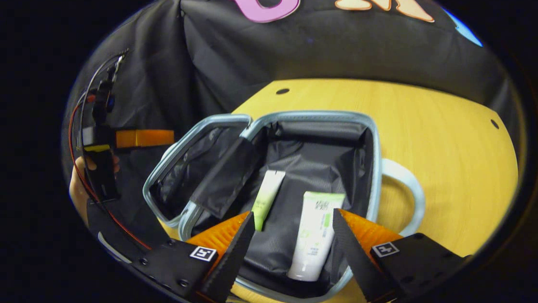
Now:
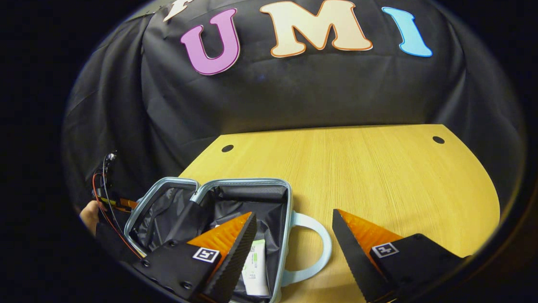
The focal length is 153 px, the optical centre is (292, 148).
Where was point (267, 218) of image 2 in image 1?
[337, 163]
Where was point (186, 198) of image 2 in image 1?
[232, 138]
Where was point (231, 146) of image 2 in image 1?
[287, 90]
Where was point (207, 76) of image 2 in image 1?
[262, 24]
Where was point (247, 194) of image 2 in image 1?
[313, 132]
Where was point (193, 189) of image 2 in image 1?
[244, 126]
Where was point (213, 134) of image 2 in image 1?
[265, 79]
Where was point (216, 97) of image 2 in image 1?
[273, 42]
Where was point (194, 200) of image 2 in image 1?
[245, 136]
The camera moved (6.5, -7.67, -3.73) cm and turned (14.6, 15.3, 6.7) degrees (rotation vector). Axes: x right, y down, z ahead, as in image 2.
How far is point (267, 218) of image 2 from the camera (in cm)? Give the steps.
In image 1: (337, 163)
Lens distortion: too large to triangulate
Estimated depth ≈ 27.5 cm
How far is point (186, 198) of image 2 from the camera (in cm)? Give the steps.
In image 1: (232, 138)
Lens distortion: too large to triangulate
Estimated depth ≈ 32.3 cm
